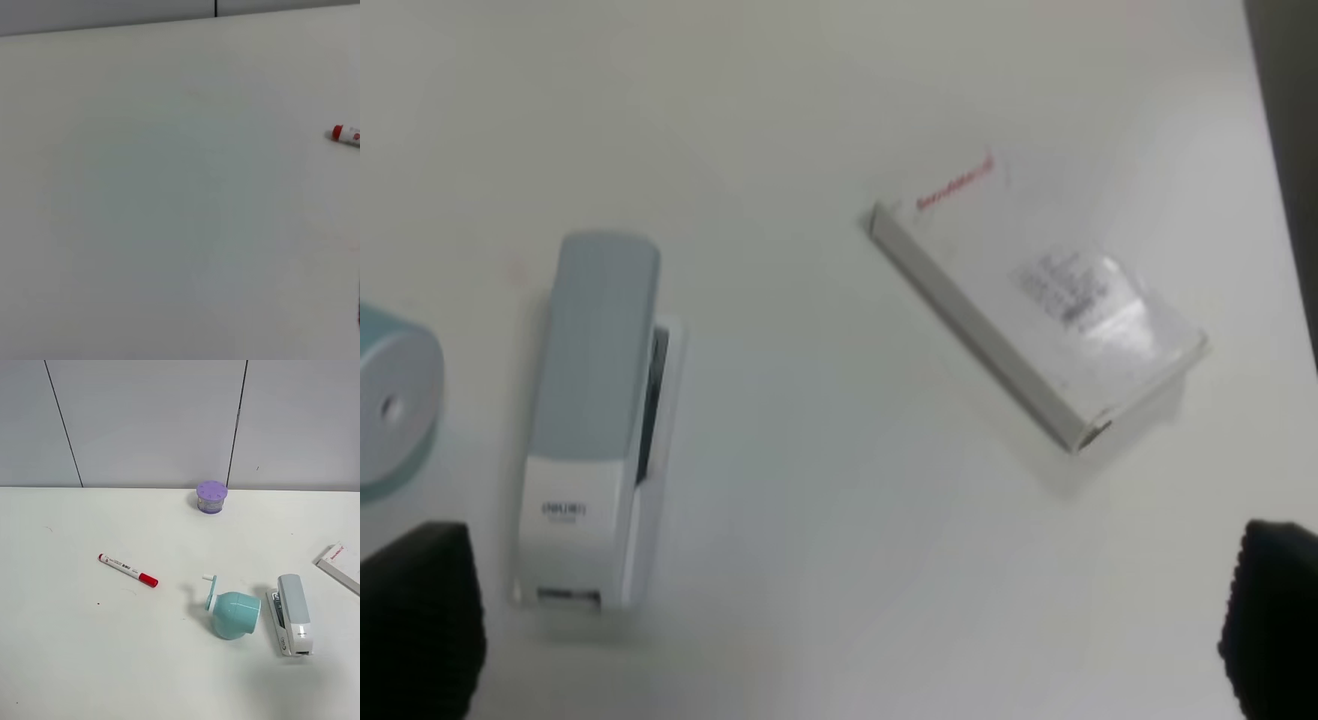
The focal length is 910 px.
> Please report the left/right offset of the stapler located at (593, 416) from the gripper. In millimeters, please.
left 89 millimetres
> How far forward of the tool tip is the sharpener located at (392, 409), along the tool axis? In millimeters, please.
218 millimetres
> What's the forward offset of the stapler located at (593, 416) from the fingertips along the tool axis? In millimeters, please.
209 millimetres
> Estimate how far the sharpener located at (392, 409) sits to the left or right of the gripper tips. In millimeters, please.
left 165 millimetres
